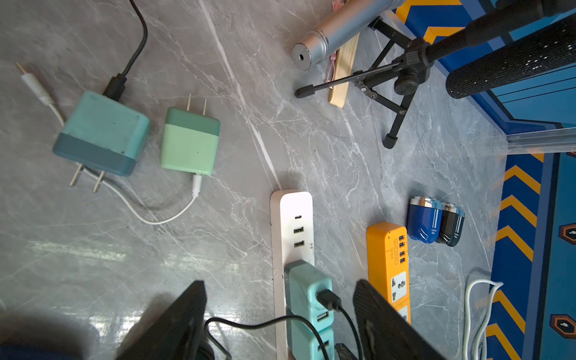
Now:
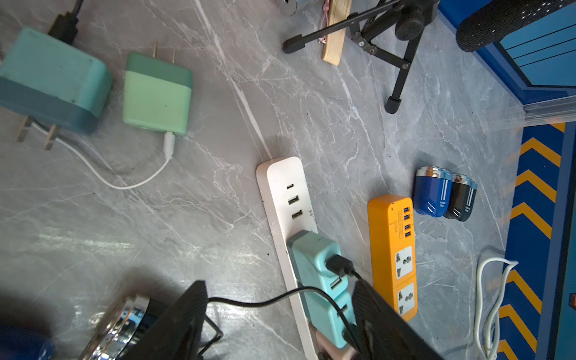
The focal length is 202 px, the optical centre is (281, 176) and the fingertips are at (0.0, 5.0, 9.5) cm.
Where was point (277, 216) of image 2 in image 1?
[281, 245]
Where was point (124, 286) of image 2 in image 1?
[148, 311]
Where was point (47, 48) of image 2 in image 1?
[104, 108]
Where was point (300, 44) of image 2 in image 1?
[311, 92]
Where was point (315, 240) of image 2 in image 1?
[311, 272]
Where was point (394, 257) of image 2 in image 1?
[390, 282]
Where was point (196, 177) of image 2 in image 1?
[216, 210]
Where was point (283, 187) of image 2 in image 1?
[291, 217]
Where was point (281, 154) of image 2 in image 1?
[290, 186]
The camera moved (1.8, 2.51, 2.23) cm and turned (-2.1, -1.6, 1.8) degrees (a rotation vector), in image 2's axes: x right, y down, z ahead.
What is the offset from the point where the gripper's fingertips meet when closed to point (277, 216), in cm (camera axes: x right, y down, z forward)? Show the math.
Same point in image 1: (281, 245)
Lens distortion: small, but non-square pixels can throw off triangulation
Depth by eye ≈ 18.8 cm
Right of the camera ≈ -0.4 cm
Down from the camera ≈ 3.5 cm
Offset = (right, down, depth) - fingertips = (-0.4, 3.5, 18.8) - (0.0, 5.0, 9.5) = (-0.4, -1.5, 9.3) cm
Would closing now pinch that exact spot? no
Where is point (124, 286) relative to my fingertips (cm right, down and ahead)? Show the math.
Same point in image 1: (148, 311)
Lens distortion: small
Without the rotation = (148, 311) rotated by (2.1, 1.6, -1.8) degrees = (163, 302)
Shift in x = 163 - 124 = 39 px
Pixels from centre = 163 - 281 = -118 px
Depth = (focal length * move right - pixels from centre * move ahead) / shift = (202 * 1.8 - (-118) * 2.23) / 39 = (363.6 - (-263.14)) / 39 = 626.74 / 39 = 16.1 cm
Right of the camera ≈ -12.6 cm
Down from the camera ≈ 8.2 cm
Offset = (right, down, depth) - fingertips = (-12.6, 8.2, 16.1) - (0.0, 5.0, 9.5) = (-12.6, 3.2, 6.6) cm
Would closing now pinch that exact spot? no
